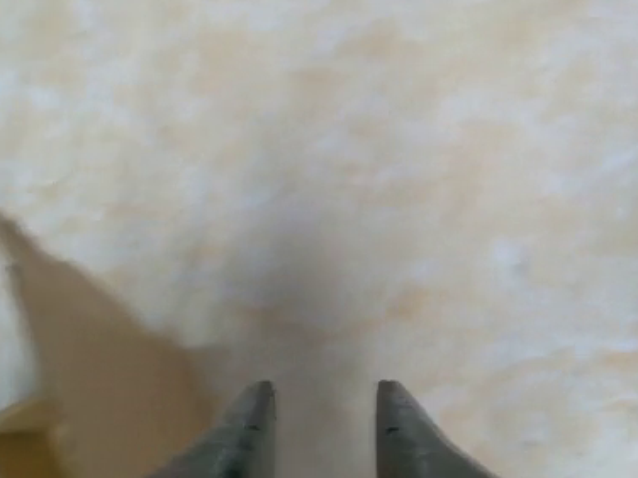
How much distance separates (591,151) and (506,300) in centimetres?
8.3

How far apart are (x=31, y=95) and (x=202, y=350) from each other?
18.6 centimetres

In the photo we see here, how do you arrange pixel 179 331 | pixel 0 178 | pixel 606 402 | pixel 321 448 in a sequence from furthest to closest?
1. pixel 0 178
2. pixel 179 331
3. pixel 321 448
4. pixel 606 402

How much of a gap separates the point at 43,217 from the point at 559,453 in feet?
1.00

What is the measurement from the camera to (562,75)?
365 millimetres

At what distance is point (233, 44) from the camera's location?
1.358 ft

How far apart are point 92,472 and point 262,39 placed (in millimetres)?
261

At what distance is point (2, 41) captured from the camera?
45.3 centimetres

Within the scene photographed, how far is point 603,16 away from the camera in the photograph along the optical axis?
366 millimetres

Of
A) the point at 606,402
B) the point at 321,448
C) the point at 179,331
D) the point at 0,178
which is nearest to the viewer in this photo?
the point at 606,402

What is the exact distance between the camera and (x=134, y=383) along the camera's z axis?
11.87 inches

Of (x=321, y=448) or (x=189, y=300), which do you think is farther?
(x=189, y=300)

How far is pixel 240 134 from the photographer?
0.40m

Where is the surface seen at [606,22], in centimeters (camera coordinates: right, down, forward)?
(14.2, -10.6, 36.5)

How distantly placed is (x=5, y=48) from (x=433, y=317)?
11.86 inches

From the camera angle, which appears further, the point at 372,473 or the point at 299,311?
the point at 299,311

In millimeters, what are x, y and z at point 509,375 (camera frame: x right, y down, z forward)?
(91, 65, 343)

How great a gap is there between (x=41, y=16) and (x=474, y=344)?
0.32 m

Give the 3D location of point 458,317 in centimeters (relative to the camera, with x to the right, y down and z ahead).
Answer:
(6.8, 3.9, 35.4)

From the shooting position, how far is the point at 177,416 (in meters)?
0.33

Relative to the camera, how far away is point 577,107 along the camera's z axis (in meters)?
0.36

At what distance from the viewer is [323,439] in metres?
0.36

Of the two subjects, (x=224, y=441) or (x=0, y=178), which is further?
(x=0, y=178)
